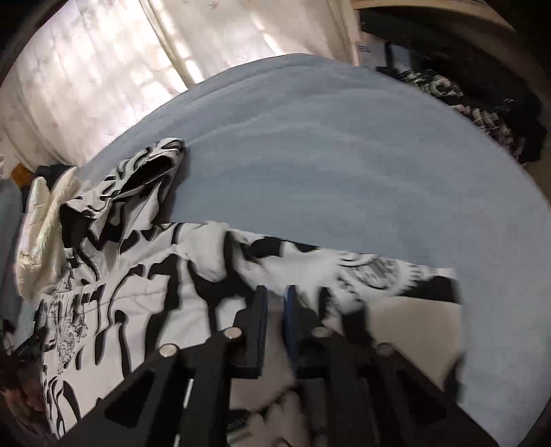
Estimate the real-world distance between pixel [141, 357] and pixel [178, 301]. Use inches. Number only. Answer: 2.4
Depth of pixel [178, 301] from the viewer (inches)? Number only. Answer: 5.7
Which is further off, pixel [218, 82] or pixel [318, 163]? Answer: pixel [218, 82]
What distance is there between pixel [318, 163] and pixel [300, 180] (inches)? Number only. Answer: 1.1
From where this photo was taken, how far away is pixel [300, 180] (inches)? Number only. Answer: 7.3
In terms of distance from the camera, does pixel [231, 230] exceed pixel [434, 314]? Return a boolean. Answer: True
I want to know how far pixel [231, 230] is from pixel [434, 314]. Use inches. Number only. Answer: 6.2
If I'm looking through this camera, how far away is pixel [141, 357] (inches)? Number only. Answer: 4.8
